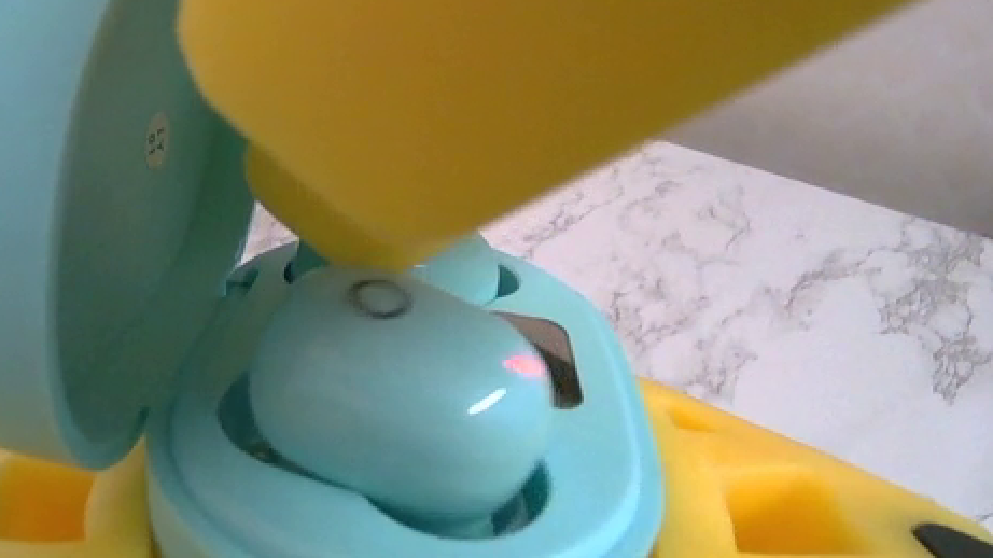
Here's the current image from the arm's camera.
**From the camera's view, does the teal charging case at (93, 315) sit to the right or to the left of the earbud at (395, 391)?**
left

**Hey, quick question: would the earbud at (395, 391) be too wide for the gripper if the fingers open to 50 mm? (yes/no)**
no

